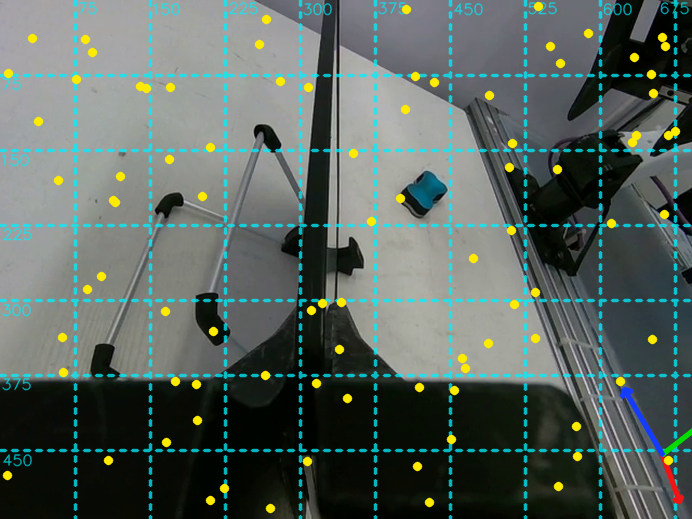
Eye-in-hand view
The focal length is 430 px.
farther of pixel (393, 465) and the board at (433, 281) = the board at (433, 281)
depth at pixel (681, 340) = 70.0 cm
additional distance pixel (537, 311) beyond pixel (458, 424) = 49.4 cm
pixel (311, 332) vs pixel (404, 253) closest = pixel (311, 332)
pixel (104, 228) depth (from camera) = 30.1 cm
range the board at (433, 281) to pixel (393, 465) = 43.4 cm
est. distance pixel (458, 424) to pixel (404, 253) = 42.9 cm
